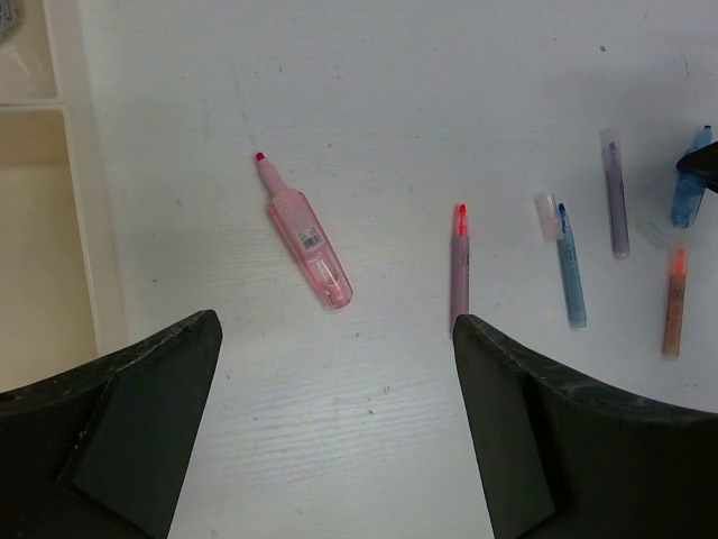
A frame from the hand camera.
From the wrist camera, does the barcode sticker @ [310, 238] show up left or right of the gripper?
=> Left
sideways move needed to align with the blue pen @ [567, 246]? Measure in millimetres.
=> 187 mm to the right
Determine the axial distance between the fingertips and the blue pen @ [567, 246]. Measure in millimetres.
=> Approximately 172 mm
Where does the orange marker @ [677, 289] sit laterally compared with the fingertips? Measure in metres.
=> 0.310 m to the right
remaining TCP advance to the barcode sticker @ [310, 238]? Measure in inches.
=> Approximately 4.9 in
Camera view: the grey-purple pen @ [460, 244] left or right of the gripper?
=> Right
